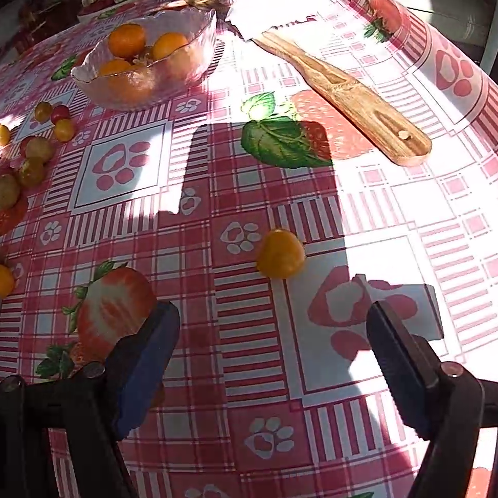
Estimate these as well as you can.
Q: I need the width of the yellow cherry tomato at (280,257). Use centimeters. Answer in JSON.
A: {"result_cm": 1.9}
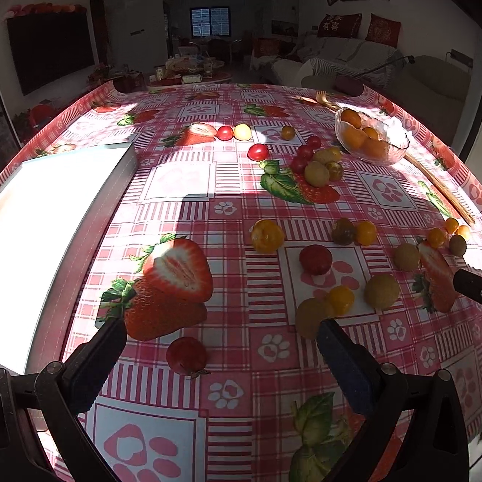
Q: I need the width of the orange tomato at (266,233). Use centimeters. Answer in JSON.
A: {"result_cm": 2.4}
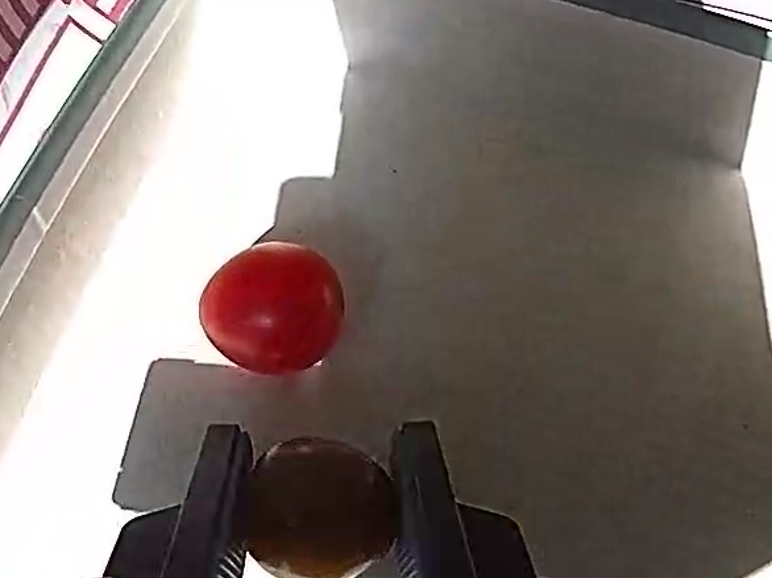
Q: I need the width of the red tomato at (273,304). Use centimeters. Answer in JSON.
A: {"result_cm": 2.2}
